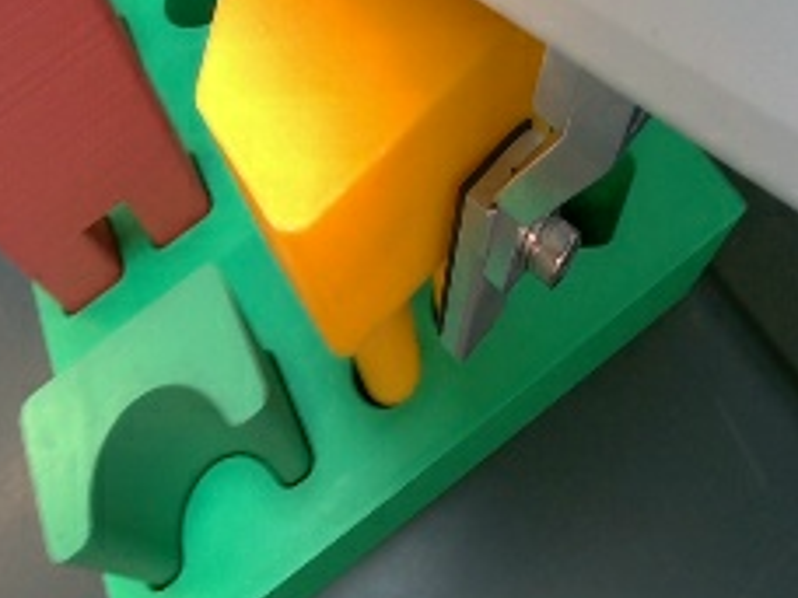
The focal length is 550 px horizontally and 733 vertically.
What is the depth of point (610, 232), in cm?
19.6
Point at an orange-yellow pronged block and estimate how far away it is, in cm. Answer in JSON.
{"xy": [351, 92], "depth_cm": 10.3}
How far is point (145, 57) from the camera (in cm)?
24.2
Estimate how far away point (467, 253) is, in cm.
12.3
